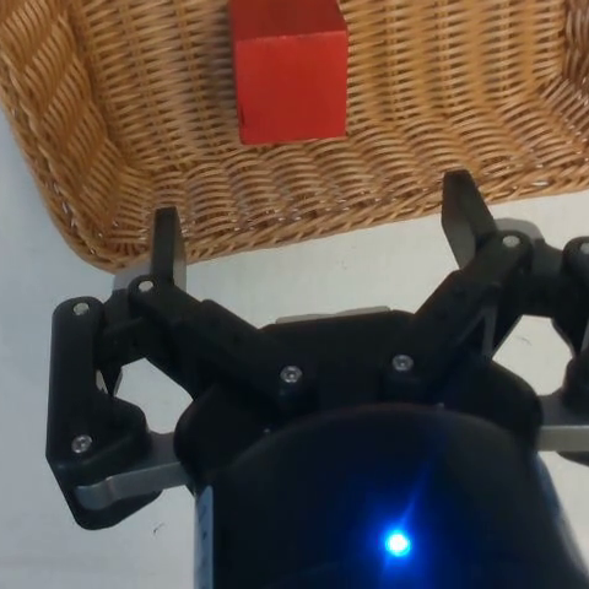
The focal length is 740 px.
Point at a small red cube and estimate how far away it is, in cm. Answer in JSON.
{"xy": [290, 43], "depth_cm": 32.1}
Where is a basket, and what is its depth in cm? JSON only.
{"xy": [115, 91], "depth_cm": 38.7}
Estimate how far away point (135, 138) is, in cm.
40.3
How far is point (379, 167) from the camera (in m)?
0.39
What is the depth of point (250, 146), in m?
0.41
